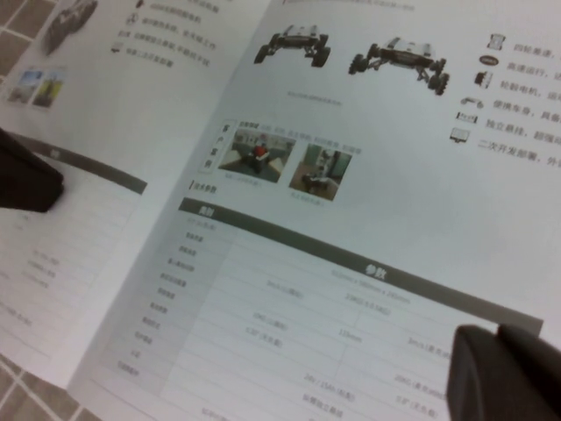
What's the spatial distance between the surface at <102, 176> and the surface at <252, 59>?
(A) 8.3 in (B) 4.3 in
(B) 4.3 in
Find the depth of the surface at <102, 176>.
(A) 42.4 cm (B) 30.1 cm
(B) 30.1 cm
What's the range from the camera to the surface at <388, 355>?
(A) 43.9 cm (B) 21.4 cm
(B) 21.4 cm
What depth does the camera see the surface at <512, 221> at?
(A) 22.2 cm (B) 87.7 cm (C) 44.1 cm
(A) 22.2 cm
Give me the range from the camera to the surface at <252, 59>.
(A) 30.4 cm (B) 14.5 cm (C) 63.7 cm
(A) 30.4 cm
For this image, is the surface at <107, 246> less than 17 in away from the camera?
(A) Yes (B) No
(A) Yes
